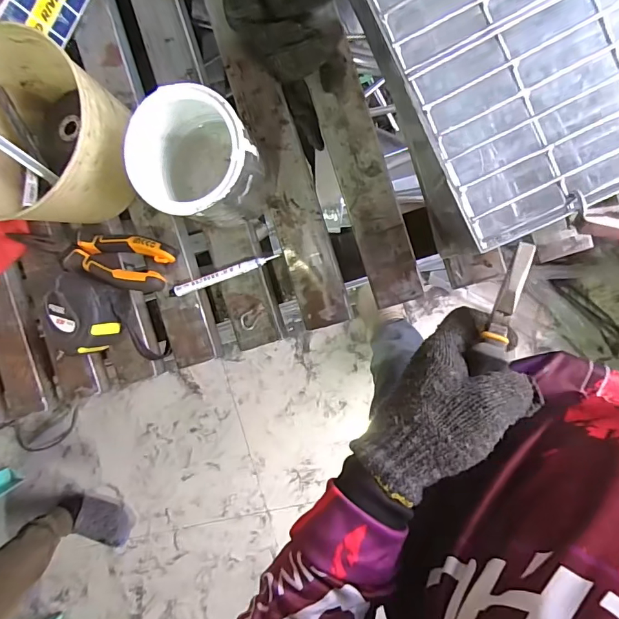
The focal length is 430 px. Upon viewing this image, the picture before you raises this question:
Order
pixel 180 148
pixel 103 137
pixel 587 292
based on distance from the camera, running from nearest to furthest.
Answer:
pixel 103 137 → pixel 180 148 → pixel 587 292

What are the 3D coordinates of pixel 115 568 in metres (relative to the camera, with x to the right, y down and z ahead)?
(-0.662, 0.882, 1.482)

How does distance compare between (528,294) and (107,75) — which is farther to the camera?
(528,294)

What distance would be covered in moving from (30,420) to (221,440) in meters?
0.703

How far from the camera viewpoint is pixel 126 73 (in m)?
0.460

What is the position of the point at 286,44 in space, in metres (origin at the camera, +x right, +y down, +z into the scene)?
(-0.021, -0.242, 0.397)

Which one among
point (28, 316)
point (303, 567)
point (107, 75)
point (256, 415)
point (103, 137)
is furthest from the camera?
point (256, 415)

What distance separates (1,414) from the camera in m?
0.538

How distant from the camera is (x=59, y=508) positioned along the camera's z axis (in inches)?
55.28

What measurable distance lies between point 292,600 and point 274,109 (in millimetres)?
418

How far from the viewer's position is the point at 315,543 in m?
0.272

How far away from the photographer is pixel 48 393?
518mm

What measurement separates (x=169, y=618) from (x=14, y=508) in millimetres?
678

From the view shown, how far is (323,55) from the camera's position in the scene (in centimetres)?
40.0

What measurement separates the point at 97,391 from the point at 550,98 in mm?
516

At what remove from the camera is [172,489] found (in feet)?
4.783

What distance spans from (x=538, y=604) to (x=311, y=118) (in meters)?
0.427

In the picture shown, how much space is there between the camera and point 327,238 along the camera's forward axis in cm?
44.3

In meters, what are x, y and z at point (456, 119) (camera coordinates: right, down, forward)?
(0.105, -0.136, 0.311)

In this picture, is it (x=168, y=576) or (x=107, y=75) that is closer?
(x=107, y=75)

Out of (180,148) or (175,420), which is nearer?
(180,148)

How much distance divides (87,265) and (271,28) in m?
0.289

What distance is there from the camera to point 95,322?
0.436 metres
